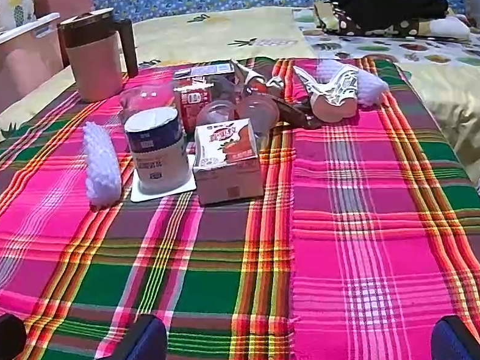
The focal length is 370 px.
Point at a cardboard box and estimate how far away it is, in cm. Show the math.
Pixel: (228, 163)
Opposite edges: (193, 166), (258, 156)
Apparent span = √((258 − 193)² + (166 − 156)²) = 66 px
Real span ≈ 4.9 cm
Distance = focal length × real span ÷ apparent span = 370 × 4.9 ÷ 66 = 27.5 cm
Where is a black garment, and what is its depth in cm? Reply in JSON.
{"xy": [373, 6], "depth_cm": 105.1}
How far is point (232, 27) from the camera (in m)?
1.180
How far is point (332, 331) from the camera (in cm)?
19.5
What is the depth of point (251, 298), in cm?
21.3
